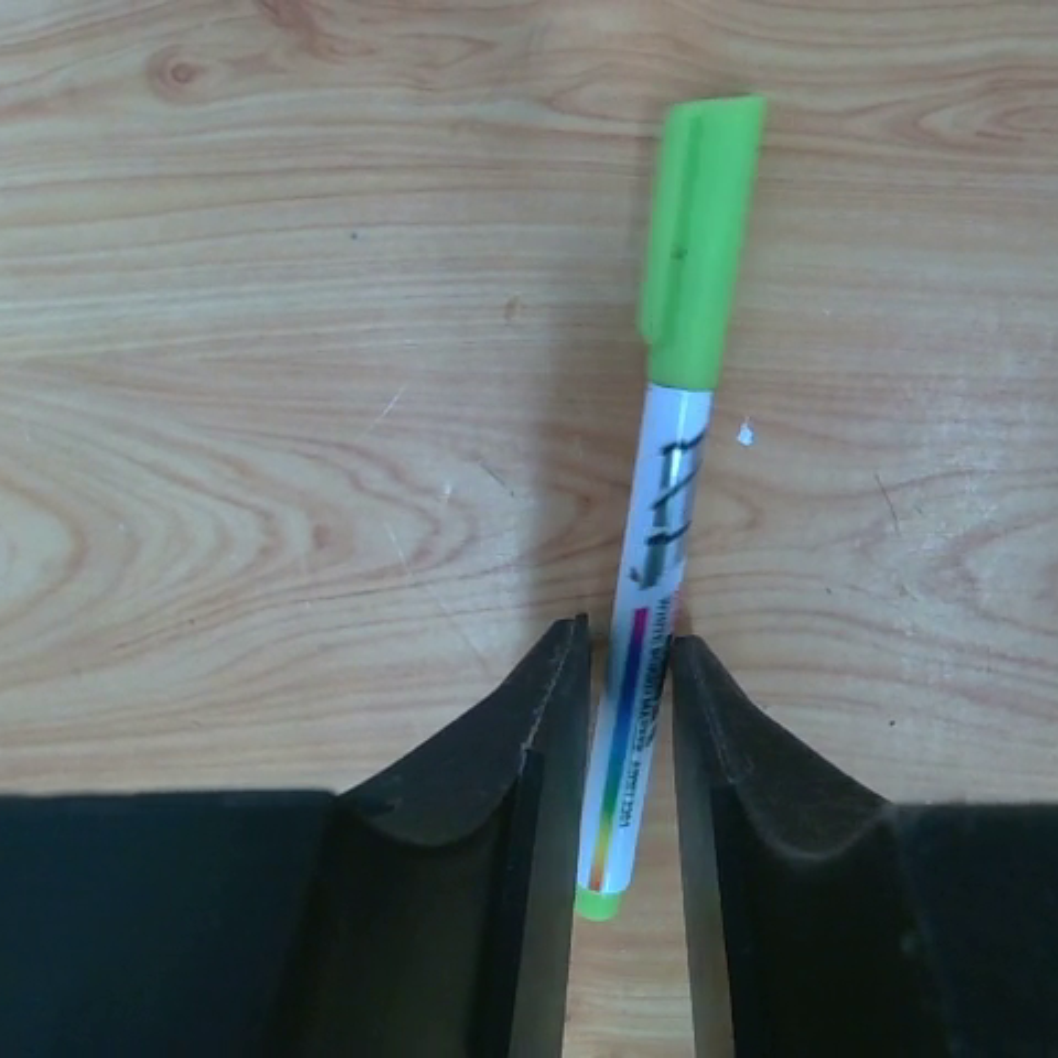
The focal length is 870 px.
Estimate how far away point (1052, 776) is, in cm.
15.6
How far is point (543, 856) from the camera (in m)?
0.10
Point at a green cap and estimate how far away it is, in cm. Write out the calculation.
Position in the image: (702, 188)
Edges: (670, 386), (718, 99)
Apparent span = √((718 - 670)² + (386 - 99)²) = 291 px
Actual span ≈ 4.0 cm
Distance = focal length · actual span / apparent span = 870 · 4.0 / 291 = 12.0 cm
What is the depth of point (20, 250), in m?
0.14
